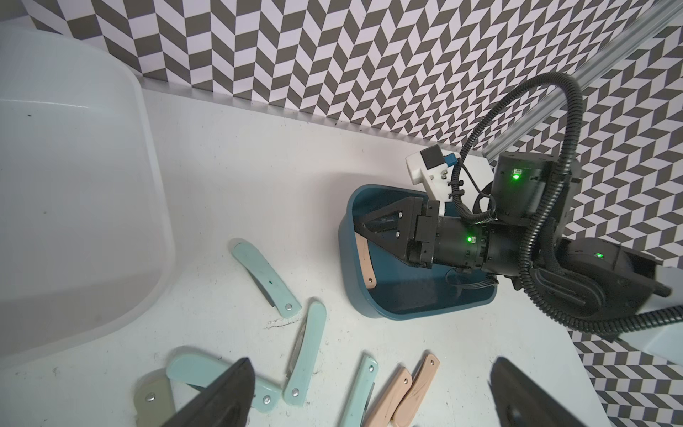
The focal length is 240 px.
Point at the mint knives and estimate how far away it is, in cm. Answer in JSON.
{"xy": [263, 277], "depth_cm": 26.2}
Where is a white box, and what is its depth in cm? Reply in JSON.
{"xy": [93, 165], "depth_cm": 22.9}
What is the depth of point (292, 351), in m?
0.26
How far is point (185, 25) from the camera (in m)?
0.27
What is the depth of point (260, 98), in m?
0.37
